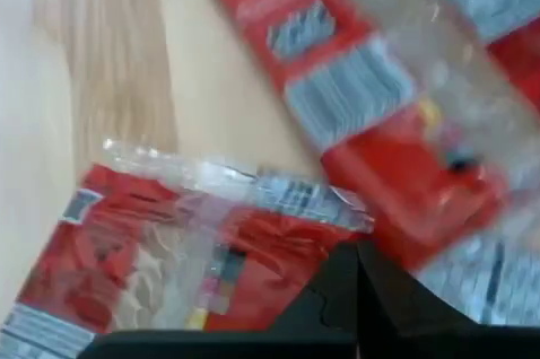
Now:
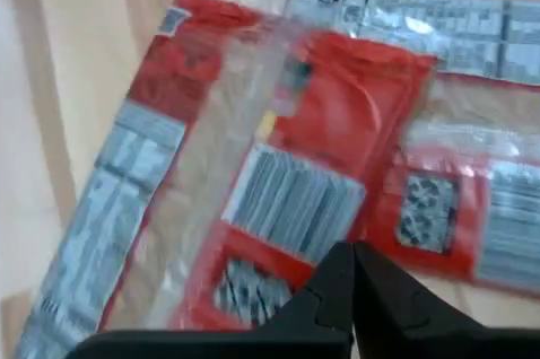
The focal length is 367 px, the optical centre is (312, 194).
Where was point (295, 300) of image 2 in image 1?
on the gripper
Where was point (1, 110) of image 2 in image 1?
out of view
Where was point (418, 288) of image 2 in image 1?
on the gripper
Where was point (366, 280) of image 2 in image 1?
on the gripper
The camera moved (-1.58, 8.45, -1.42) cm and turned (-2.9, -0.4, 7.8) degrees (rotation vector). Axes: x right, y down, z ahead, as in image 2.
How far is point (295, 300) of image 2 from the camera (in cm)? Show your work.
Same point in image 1: it moves with the camera, so can't triangulate
Estimated depth: about 6.9 cm
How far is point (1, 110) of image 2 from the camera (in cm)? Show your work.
Same point in image 1: out of view, so can't triangulate
Estimated depth: about 18.6 cm
